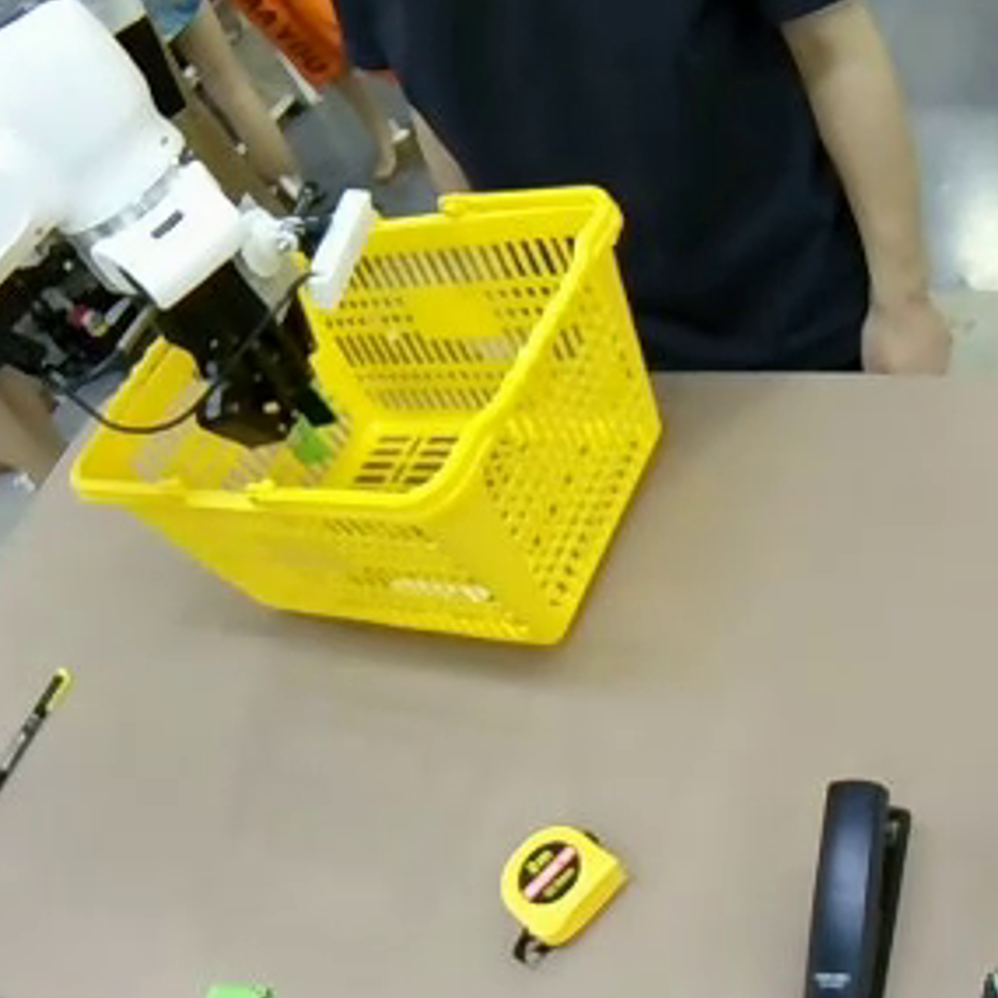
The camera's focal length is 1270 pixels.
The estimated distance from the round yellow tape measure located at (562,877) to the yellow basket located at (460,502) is 20.7 cm.
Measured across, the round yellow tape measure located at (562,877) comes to 6.0 cm.
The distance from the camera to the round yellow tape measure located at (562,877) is 67.6 cm.
